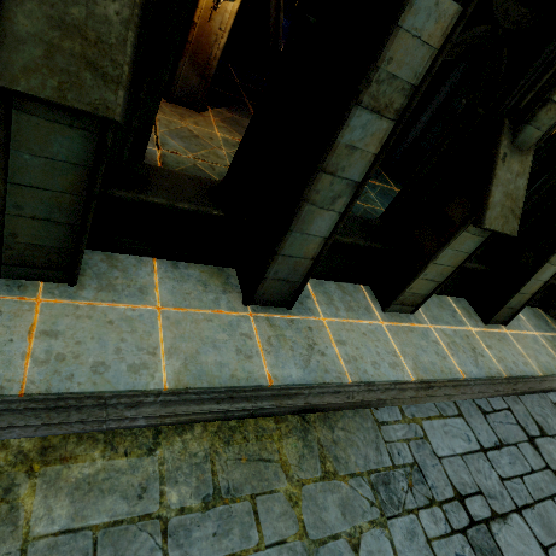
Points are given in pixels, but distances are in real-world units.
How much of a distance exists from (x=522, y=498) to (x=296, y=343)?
11.7 feet

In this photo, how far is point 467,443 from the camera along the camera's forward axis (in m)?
5.44

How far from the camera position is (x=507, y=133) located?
467 cm

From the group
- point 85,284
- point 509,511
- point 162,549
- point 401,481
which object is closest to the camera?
point 162,549

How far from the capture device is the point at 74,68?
7.86 ft

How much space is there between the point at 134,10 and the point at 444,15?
2.56 meters

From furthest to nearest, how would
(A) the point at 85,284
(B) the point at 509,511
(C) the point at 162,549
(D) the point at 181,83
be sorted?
(D) the point at 181,83
(B) the point at 509,511
(A) the point at 85,284
(C) the point at 162,549

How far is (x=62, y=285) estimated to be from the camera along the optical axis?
152 inches

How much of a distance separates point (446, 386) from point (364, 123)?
4122 millimetres

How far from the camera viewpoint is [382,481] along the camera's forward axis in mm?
4419

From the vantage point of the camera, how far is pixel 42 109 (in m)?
2.61

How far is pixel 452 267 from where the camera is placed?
5.74m

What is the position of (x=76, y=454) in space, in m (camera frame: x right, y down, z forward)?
(-1.63, 1.41, 3.25)

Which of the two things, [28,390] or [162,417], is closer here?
[28,390]

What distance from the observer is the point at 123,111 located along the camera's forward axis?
8.52 feet

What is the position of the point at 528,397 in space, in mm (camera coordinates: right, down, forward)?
(4374, 2053, 6937)

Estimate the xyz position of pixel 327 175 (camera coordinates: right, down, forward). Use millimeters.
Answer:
(511, -1073, 3926)

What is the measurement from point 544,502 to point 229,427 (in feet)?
14.7

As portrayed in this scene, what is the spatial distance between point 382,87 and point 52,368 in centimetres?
382

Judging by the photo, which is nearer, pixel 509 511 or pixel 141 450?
pixel 141 450

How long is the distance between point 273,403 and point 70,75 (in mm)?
3550

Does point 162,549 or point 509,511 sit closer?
point 162,549

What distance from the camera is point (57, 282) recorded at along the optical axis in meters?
3.86
